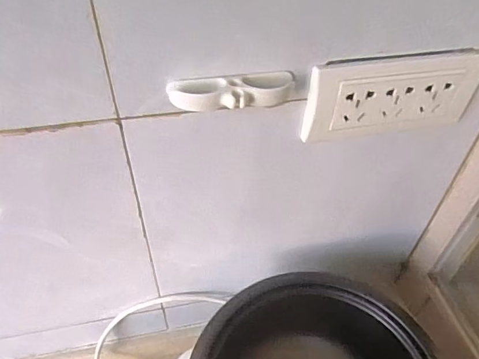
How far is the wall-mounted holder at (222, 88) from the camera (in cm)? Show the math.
Edge pixels: (167, 96), (294, 86)
Physical size: about 9.2 cm
Size in the image = sqrt((294 - 167)^2 + (96 - 86)^2) = 127 px
Focal length: about 410 px
Distance from the camera = focal length * physical size / size in the image = 410 * 9.2 / 127 = 29.7 cm
